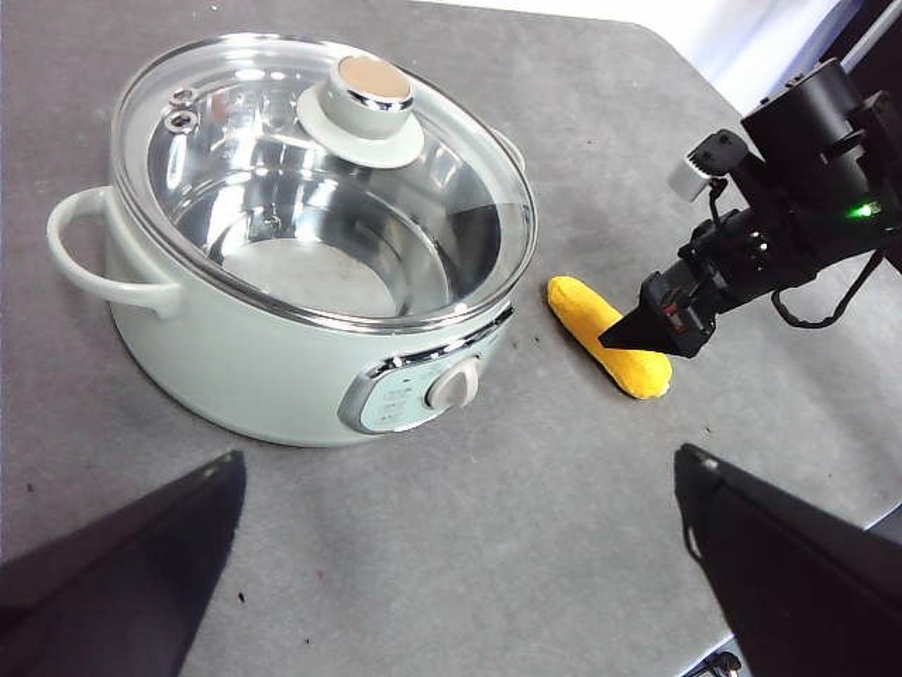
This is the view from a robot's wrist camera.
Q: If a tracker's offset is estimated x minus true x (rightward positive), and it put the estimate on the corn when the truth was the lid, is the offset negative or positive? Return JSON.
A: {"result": "positive"}
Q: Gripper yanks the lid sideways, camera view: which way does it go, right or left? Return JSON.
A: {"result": "right"}
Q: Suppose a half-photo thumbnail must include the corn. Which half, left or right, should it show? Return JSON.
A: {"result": "right"}
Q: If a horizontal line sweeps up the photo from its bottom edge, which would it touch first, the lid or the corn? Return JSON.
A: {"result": "the corn"}
